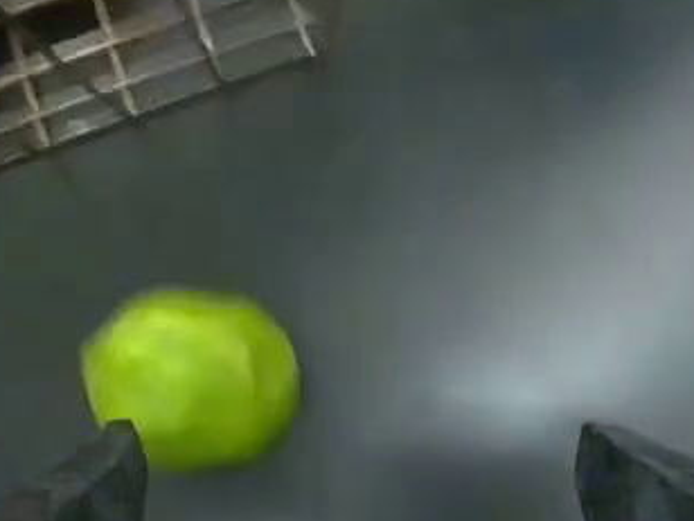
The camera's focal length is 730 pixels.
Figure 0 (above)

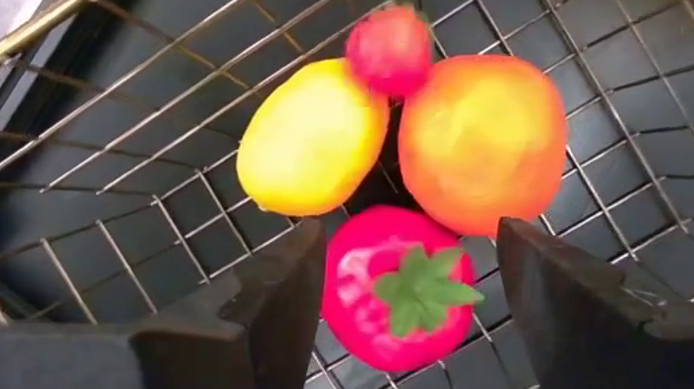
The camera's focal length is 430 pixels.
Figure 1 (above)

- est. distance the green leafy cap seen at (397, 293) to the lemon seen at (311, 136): 7 cm
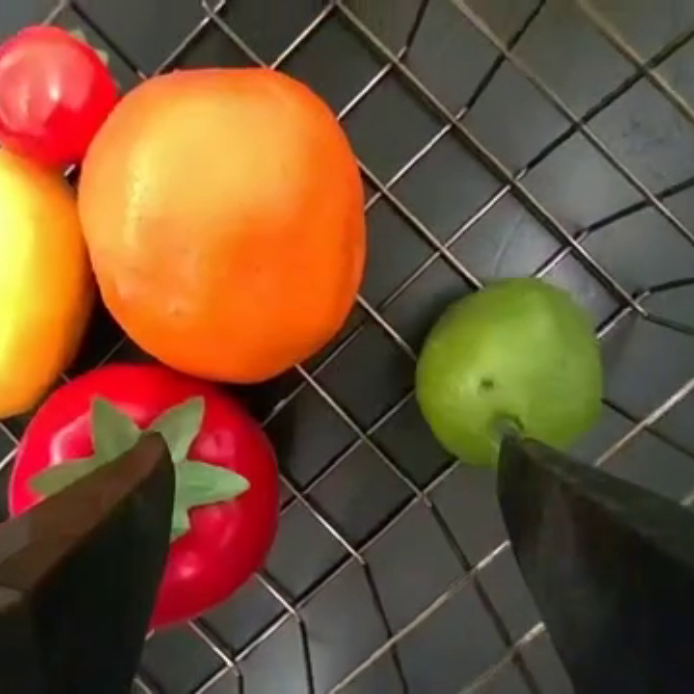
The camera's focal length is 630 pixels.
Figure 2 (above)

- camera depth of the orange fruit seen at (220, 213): 13 cm
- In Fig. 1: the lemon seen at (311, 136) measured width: 7 cm
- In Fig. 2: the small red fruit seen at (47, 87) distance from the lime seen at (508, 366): 13 cm
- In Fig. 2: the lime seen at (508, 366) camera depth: 15 cm
